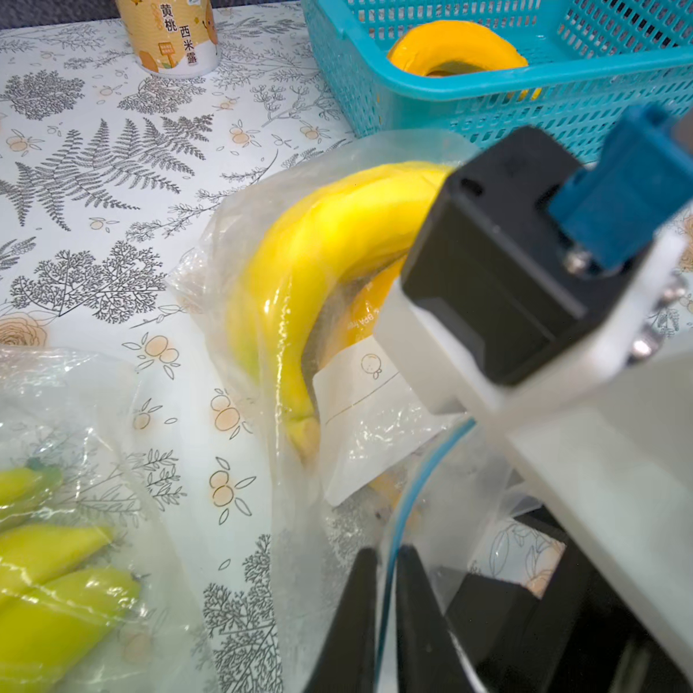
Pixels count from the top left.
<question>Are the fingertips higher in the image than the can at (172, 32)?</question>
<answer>No.</answer>
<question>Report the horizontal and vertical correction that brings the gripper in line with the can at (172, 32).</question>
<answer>16.9 centimetres left; 15.7 centimetres up.</answer>
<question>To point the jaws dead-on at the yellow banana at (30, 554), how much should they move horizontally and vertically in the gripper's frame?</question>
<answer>13.3 centimetres left; 4.5 centimetres down.</answer>
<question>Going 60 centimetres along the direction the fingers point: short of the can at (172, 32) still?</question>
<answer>No.</answer>
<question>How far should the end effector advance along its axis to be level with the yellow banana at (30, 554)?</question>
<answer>Approx. 3.5 centimetres.</answer>
